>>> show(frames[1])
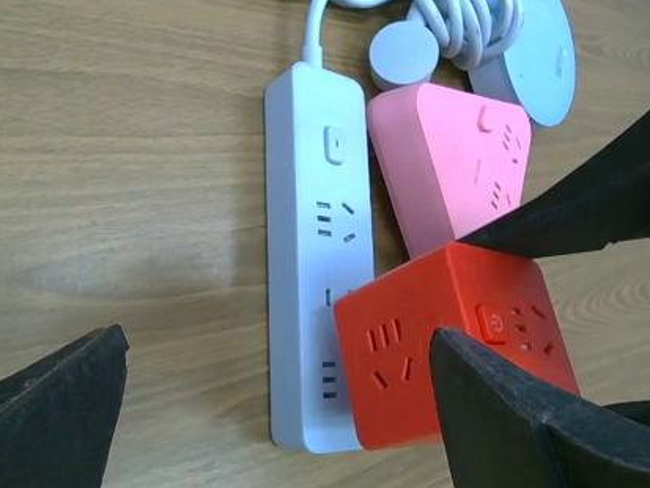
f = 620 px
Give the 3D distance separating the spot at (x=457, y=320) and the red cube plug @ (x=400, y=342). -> 1.0 in
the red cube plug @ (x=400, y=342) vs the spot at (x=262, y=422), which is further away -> the spot at (x=262, y=422)
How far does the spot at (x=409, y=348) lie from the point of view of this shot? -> 8.4 in
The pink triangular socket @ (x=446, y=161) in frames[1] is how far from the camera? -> 12.1 in
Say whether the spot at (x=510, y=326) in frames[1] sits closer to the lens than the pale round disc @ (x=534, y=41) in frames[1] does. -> yes
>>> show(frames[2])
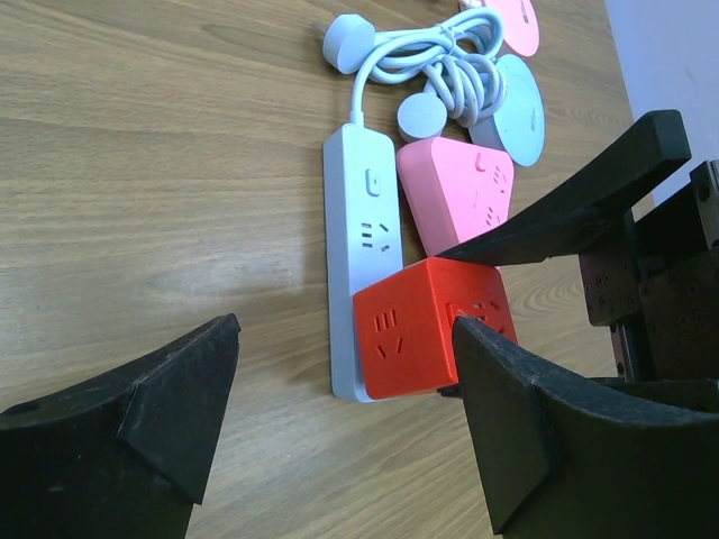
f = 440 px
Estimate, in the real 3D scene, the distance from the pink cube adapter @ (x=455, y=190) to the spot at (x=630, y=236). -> 5.4 in
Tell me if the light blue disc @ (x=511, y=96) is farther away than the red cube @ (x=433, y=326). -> yes
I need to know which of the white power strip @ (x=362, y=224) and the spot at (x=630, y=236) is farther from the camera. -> the white power strip @ (x=362, y=224)
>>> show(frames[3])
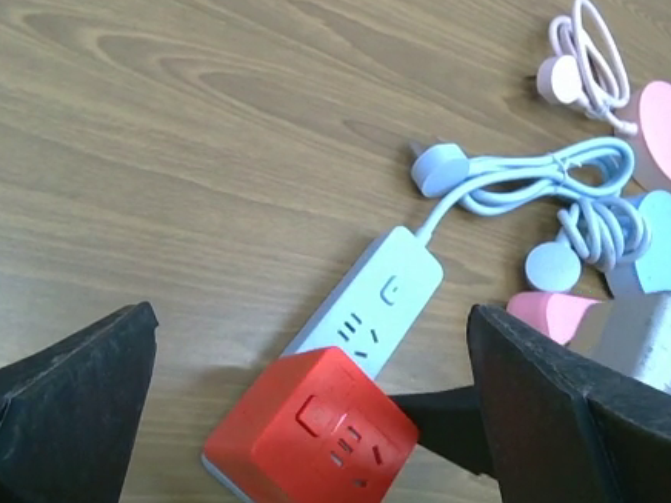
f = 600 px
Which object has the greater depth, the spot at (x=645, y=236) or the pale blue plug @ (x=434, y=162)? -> the spot at (x=645, y=236)
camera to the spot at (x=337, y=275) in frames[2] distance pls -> 10.6 in
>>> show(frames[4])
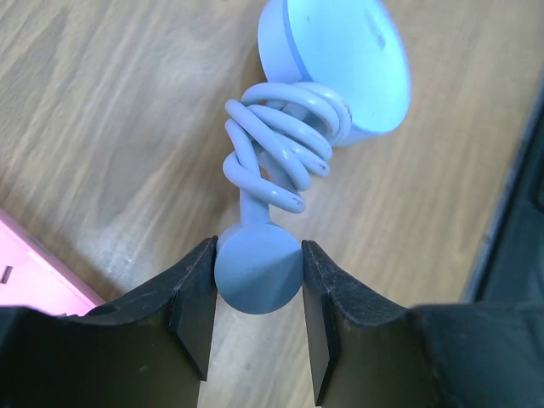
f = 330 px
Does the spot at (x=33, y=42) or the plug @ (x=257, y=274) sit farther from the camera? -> the spot at (x=33, y=42)
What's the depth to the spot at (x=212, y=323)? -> 4.9 in
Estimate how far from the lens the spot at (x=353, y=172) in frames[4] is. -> 9.0 in
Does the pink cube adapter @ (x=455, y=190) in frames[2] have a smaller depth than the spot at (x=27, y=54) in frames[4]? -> no
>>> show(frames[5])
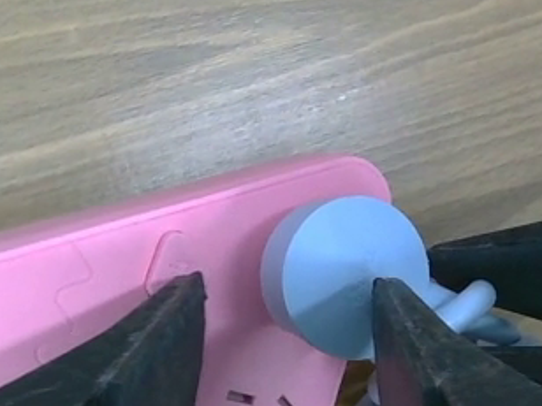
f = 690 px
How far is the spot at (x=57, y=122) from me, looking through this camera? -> 7.5 in
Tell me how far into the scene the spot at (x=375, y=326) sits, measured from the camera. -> 5.7 in
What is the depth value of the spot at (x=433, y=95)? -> 9.0 in
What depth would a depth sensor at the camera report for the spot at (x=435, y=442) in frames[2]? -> 12.4 in
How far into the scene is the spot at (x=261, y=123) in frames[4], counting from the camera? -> 5.3 in
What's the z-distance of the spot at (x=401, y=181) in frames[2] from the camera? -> 12.2 in
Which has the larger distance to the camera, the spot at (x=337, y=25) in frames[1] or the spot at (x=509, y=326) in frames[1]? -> the spot at (x=337, y=25) in frames[1]
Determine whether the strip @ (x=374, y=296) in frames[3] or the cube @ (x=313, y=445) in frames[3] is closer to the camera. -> the cube
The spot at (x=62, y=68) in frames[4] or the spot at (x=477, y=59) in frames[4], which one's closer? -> the spot at (x=62, y=68) in frames[4]
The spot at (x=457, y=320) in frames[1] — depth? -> 7.9 in
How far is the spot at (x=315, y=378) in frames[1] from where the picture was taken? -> 10.0 in
